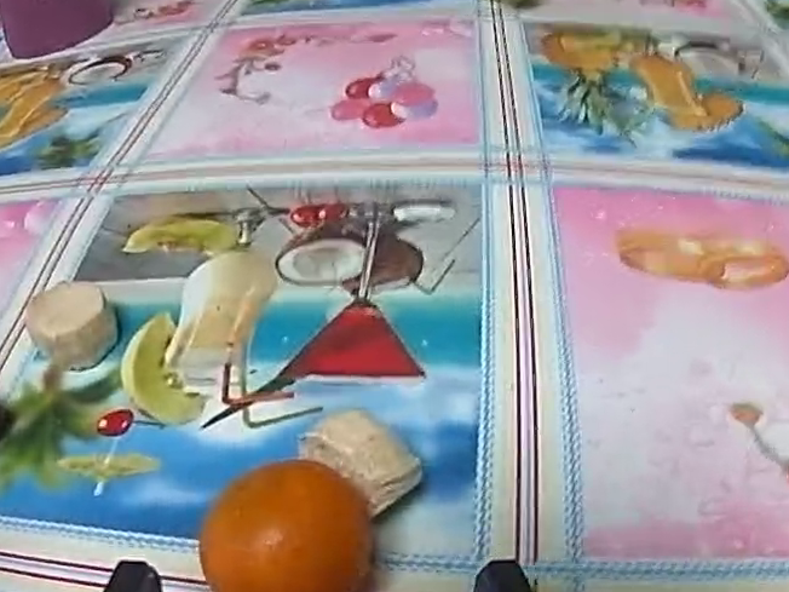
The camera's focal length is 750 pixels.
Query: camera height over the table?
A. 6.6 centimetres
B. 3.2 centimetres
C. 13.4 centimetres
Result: C
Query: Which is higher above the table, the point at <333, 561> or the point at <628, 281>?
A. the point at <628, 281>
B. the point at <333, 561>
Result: B
